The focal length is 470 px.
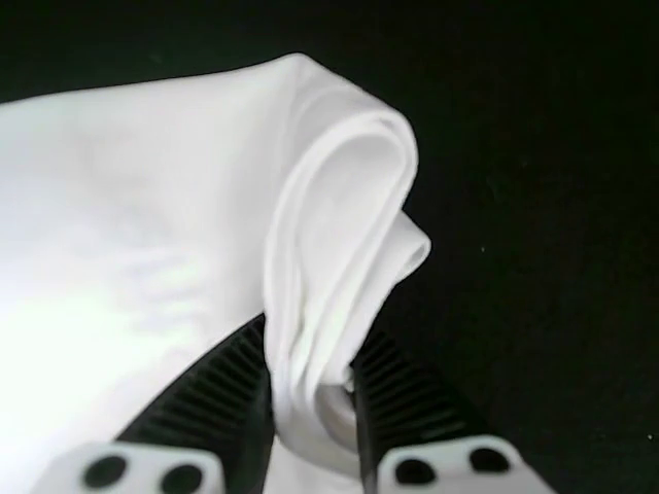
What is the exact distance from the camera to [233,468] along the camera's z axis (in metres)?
0.080

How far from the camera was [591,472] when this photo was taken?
0.455 ft

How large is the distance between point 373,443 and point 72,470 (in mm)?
49

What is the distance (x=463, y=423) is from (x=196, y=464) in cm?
4.8

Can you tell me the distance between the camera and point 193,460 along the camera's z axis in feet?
0.244

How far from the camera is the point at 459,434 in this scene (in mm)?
85

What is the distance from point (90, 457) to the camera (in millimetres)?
74

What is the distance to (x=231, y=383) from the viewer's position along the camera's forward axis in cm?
9.7

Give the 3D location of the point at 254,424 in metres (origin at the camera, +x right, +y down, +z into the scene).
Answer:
(-0.013, 0.035, 0.090)

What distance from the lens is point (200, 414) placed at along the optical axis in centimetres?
9.0

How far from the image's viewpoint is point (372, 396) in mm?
94

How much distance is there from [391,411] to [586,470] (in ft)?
0.288

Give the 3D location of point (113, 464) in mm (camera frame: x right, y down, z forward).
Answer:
(-33, 35, 74)

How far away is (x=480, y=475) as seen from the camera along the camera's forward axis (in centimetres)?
7.4

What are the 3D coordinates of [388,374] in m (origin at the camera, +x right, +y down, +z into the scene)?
(0.014, 0.029, 0.100)
